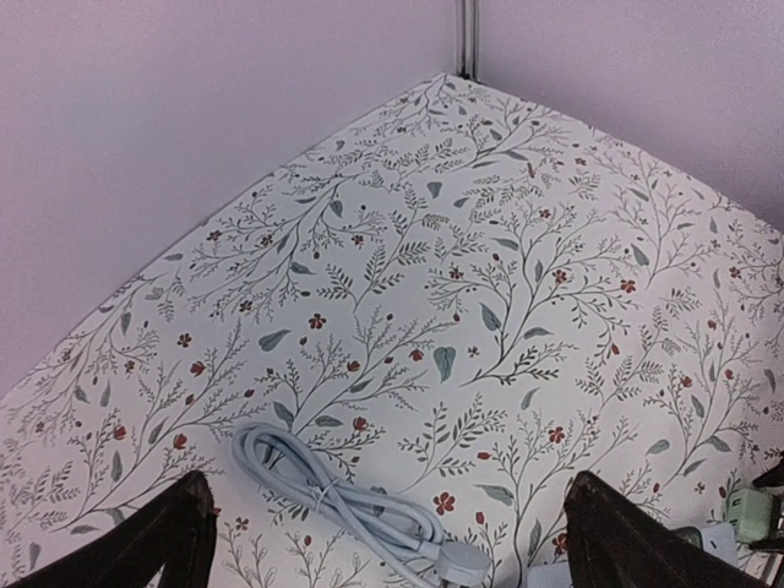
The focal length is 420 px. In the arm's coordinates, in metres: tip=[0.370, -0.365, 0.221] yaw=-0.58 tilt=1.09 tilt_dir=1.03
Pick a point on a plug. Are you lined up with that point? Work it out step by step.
Plug: at (463, 564)
Spot straight below the gripper: (412, 542)
Gap right in the image ≈ 0.033 m
Gap up in the image ≈ -0.018 m
Image right, in the arm's axes = (cos(yaw), sin(yaw)) = (cos(-0.58), sin(-0.58)) = (0.836, -0.548)
Image up, in the arm's axes = (-sin(yaw), cos(yaw)) = (0.548, 0.836)
Move = gap right · image right + gap up · image up = 0.033 · (0.836, -0.548) + (-0.018) · (0.548, 0.836) = (0.018, -0.033) m
Goal = tip + move = (0.370, -0.365) + (0.018, -0.033) = (0.388, -0.398) m
Length of the move = √(0.018² + (-0.033)²) = 0.038 m
Lined up (within 0.02 m)? 0.038 ≥ 0.02, so no
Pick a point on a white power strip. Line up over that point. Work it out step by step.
White power strip: at (717, 535)
Spot straight below the gripper: (412, 542)
Gap right in the image ≈ 0.231 m
Gap up in the image ≈ -0.035 m
Image right, in the arm's axes = (cos(yaw), sin(yaw)) = (cos(-0.58), sin(-0.58)) = (0.836, -0.548)
Image up, in the arm's axes = (-sin(yaw), cos(yaw)) = (0.548, 0.836)
Move = gap right · image right + gap up · image up = 0.231 · (0.836, -0.548) + (-0.035) · (0.548, 0.836) = (0.174, -0.156) m
Goal = tip + move = (0.370, -0.365) + (0.174, -0.156) = (0.544, -0.521) m
Length of the move = √(0.174² + (-0.156)²) = 0.234 m
Lined up already (within 0.02 m)? 0.234 ≥ 0.02, so no
